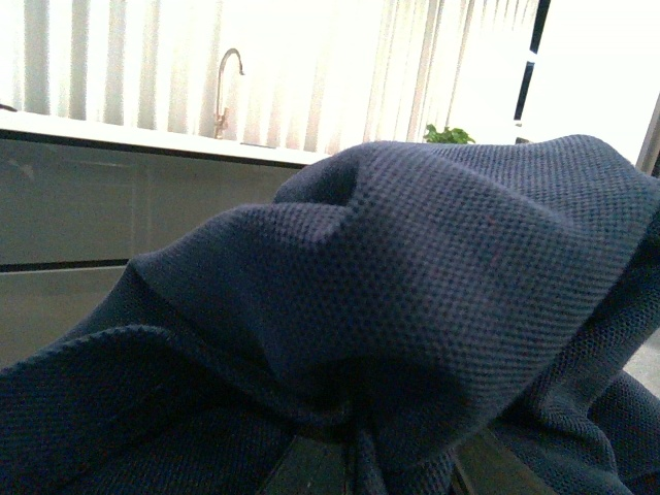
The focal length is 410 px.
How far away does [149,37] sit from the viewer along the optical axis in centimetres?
134.2

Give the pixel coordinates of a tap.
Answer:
(221,122)

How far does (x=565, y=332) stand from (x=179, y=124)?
5.267 ft

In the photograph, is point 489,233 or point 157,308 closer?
point 489,233

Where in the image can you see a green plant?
(447, 133)

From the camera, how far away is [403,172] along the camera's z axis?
63mm

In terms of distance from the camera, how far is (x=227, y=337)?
0.08 m

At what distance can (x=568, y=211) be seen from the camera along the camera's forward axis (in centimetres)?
6.5

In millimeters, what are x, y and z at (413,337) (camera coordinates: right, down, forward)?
(11, 12, 57)

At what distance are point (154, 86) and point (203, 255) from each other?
5.081 ft

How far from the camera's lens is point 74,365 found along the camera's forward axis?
0.243 feet

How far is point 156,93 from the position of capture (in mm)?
1403

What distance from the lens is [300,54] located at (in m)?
1.72

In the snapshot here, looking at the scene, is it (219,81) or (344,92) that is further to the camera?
(344,92)

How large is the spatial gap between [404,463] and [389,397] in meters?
0.01

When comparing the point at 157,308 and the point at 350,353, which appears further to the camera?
the point at 157,308

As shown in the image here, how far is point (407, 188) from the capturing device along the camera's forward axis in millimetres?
62

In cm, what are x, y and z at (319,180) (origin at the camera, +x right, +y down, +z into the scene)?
(-0.2, -1.3, 7.2)
